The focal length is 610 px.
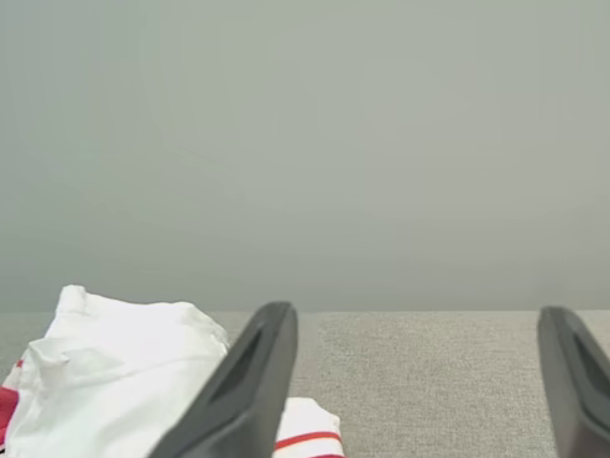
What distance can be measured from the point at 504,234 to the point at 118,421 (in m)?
0.460

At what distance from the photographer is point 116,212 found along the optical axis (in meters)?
0.745

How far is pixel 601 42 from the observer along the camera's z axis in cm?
53.0

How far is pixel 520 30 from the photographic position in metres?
0.547

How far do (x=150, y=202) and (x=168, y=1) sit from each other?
22.0 centimetres

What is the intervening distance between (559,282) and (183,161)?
433mm

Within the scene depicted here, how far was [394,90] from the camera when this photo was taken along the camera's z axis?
601 mm

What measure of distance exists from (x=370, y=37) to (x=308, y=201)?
0.602ft

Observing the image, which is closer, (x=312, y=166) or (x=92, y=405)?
(x=92, y=405)

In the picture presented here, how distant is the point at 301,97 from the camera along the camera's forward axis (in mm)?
630

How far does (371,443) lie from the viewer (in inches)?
12.52

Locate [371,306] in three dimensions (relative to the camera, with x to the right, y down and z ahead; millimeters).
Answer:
(79, 91, 700)

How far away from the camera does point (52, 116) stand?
0.718 metres

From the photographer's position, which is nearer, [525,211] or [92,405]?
[92,405]

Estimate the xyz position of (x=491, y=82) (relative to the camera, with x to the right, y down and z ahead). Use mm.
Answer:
(180, -141, 570)

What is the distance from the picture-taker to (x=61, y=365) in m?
0.283

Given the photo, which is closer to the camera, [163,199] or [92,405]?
[92,405]

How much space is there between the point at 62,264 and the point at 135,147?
7.76 inches

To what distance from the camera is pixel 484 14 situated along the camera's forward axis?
21.70 inches

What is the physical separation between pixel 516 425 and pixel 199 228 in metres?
0.479

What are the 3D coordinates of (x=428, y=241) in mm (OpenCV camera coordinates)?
(136, 14, 650)

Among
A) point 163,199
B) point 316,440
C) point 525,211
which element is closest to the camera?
point 316,440

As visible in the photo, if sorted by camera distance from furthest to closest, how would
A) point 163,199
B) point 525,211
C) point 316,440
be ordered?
point 163,199
point 525,211
point 316,440
